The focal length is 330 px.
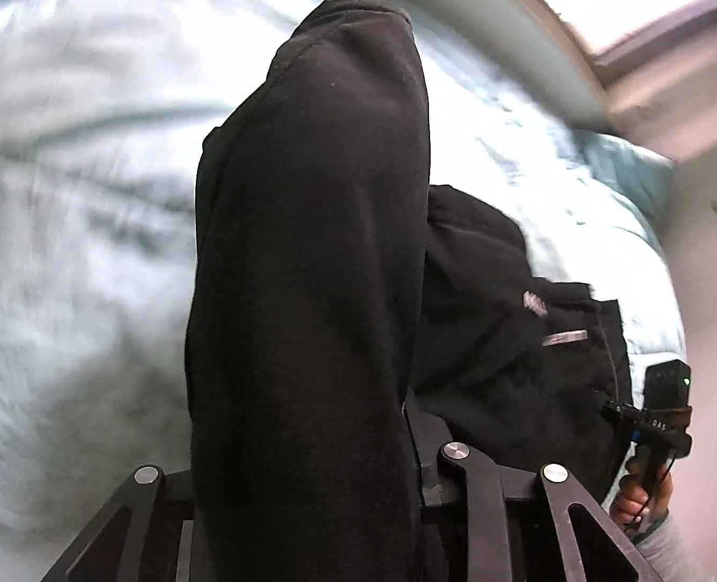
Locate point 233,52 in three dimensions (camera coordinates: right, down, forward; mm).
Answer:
(-120, -233, 240)

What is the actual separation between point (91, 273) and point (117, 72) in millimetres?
177

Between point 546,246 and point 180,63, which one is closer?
point 180,63

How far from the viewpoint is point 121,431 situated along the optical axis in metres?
0.14

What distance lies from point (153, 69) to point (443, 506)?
12.97 inches

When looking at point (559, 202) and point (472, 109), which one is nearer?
point (472, 109)

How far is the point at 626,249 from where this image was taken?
2.045ft

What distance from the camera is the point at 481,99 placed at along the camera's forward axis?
1.739ft

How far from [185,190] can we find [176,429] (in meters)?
0.15

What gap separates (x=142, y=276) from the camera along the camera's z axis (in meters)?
0.17

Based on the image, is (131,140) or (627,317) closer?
(131,140)

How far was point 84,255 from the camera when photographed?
145 millimetres

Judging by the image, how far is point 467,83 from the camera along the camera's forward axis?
19.95 inches

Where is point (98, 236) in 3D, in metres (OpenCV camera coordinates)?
(-0.158, -0.035, 0.152)

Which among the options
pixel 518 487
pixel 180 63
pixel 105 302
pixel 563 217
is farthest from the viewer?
pixel 563 217

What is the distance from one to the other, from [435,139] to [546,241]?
278 millimetres

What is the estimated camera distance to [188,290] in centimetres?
18.1

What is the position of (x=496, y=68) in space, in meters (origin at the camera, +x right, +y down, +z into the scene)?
(0.301, -0.486, 0.548)

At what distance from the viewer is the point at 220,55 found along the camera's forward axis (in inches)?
9.09

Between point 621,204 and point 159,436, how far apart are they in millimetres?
1066

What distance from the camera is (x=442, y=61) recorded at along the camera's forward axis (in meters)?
0.48

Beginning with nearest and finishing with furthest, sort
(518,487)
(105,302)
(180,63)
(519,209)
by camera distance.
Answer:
(518,487) < (105,302) < (180,63) < (519,209)

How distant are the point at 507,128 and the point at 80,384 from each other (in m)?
0.73
